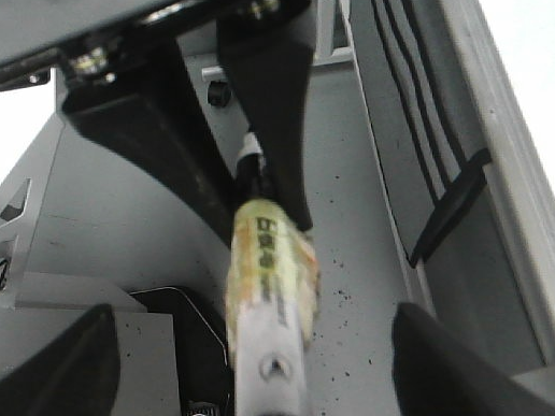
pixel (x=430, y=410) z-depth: 9.2 cm
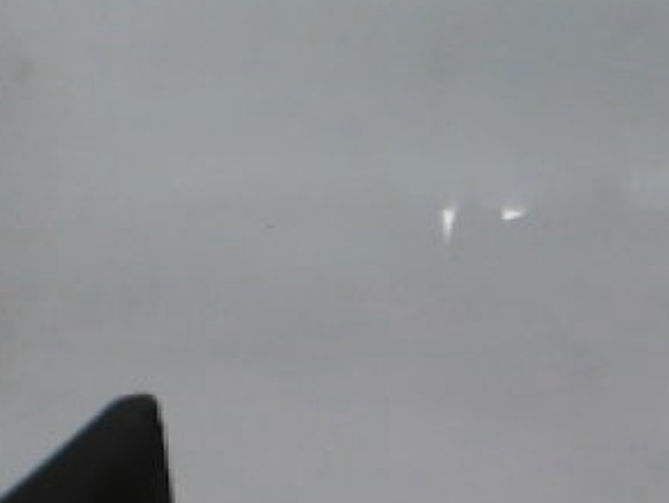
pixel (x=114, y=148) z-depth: 31.2 cm
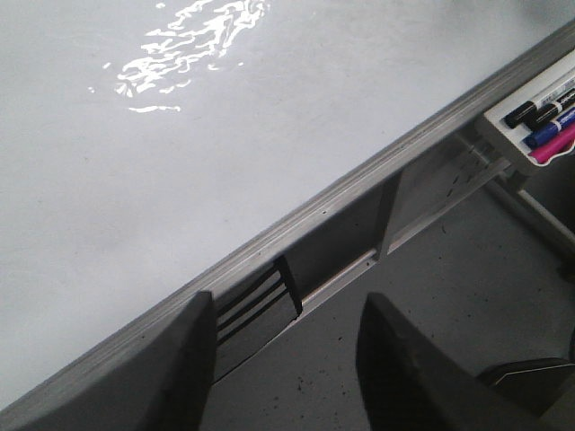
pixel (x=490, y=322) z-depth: 102.8 cm
